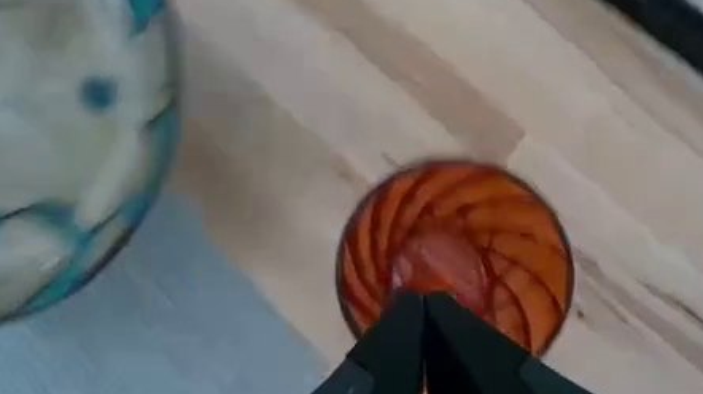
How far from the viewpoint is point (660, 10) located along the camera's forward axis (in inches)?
12.01

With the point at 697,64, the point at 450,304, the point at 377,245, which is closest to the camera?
the point at 450,304

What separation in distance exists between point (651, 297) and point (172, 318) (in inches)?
11.05

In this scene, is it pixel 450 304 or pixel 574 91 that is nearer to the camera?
pixel 450 304

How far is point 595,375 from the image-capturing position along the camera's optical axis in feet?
0.913

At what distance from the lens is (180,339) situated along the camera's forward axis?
309 millimetres

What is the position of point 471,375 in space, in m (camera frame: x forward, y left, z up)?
(0.068, -0.016, -0.024)

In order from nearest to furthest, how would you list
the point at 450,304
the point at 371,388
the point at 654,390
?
1. the point at 371,388
2. the point at 450,304
3. the point at 654,390

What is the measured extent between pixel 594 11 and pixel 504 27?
0.183 feet

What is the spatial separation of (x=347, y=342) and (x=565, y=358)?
125mm

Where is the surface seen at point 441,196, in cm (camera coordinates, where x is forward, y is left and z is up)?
(20.1, -3.5, 0.0)

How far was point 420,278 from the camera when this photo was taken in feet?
0.650

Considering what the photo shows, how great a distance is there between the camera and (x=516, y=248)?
0.641 feet

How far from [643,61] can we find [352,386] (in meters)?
0.322

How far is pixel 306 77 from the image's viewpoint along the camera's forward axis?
1.092 ft

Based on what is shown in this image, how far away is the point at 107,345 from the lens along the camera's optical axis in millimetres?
314

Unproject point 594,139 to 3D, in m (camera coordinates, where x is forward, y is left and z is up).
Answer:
(0.304, -0.145, 0.035)

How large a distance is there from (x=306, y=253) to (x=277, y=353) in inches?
2.41

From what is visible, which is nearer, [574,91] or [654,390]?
[654,390]

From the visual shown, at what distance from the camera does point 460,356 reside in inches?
2.91

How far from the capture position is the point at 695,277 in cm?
28.2

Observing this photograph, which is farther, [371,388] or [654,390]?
[654,390]

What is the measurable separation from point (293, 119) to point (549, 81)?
0.159 metres
